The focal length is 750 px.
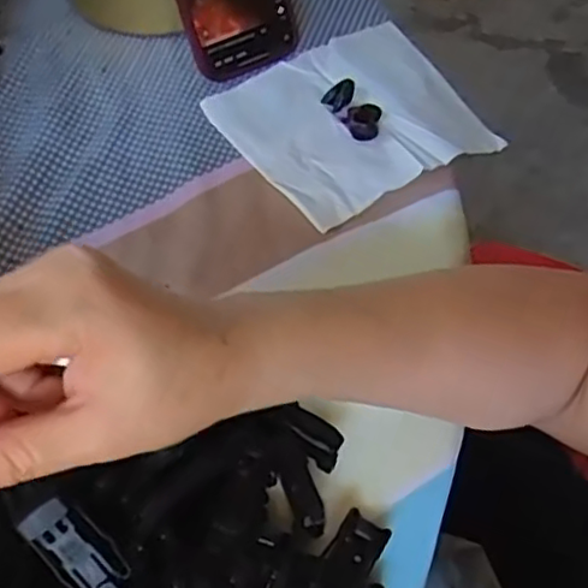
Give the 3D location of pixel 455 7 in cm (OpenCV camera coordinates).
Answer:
(43.6, -77.5, 199.3)

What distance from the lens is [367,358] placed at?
0.30 metres

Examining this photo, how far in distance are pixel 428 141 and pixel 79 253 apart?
284 millimetres

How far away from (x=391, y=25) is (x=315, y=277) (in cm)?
23.9

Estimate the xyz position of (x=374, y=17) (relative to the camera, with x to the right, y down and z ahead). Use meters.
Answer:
(0.063, -0.216, 0.578)

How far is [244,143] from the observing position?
468 mm

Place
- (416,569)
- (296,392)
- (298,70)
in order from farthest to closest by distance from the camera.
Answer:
(298,70) > (416,569) > (296,392)

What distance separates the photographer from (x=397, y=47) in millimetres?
539

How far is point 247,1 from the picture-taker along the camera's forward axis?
503 millimetres

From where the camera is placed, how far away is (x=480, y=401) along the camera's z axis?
13.27 inches

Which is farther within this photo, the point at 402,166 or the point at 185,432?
the point at 402,166

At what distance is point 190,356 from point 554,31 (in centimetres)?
207.6

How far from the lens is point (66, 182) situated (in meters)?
0.46

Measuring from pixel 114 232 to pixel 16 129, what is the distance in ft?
0.38

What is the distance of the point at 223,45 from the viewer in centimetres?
50.1

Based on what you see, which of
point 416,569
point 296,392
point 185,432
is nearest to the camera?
point 185,432

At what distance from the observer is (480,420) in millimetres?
348

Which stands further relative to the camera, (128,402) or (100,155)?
(100,155)

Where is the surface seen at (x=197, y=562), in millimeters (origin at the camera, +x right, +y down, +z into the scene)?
(-37, 102, 290)

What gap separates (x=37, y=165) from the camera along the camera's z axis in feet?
1.55

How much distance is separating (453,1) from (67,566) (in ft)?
6.58

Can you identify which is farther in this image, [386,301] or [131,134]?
[131,134]

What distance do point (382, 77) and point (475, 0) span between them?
5.529 feet
